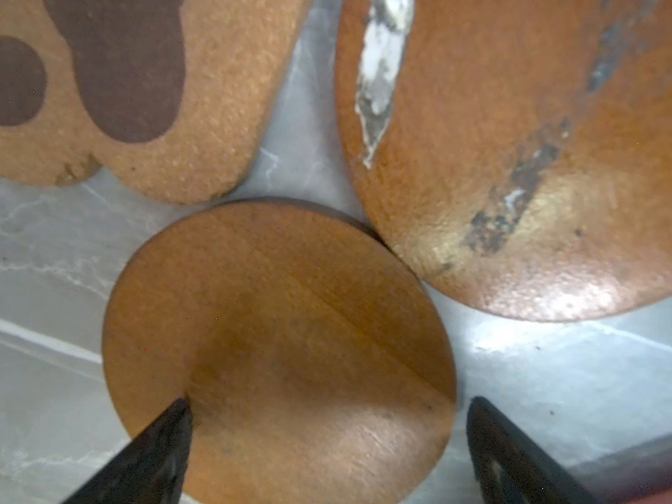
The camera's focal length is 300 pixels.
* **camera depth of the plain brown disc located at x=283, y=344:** 0.091 meters
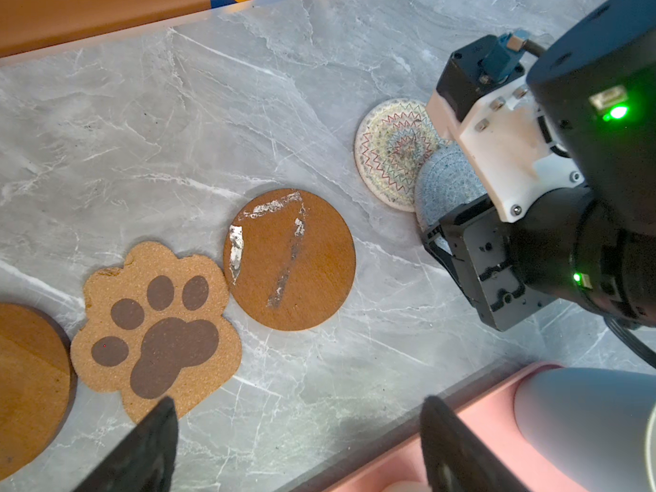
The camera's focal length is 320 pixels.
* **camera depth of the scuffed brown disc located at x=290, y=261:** 0.259 meters
